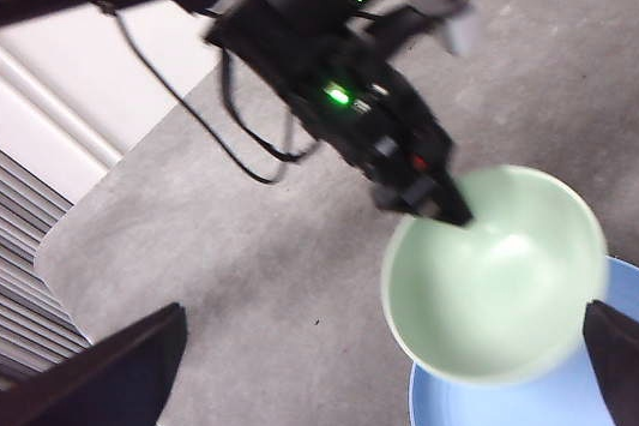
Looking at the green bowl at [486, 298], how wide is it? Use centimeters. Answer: The breadth of the green bowl at [486, 298] is about 13.2 cm.
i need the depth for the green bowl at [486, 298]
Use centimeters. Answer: Looking through the camera, the green bowl at [486, 298] is about 34.3 cm away.
